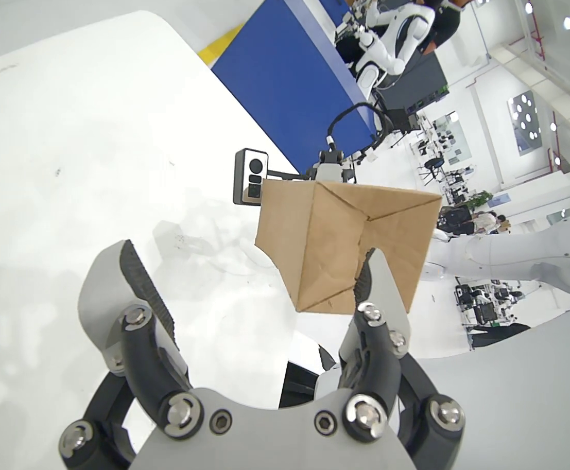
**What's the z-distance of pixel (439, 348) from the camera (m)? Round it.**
3.72 metres

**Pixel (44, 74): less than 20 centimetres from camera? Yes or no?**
no

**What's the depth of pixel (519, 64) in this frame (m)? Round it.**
4.94 metres

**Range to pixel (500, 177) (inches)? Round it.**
225 inches

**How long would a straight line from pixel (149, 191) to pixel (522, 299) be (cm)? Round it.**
759 centimetres

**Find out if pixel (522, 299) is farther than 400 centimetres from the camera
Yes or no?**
yes

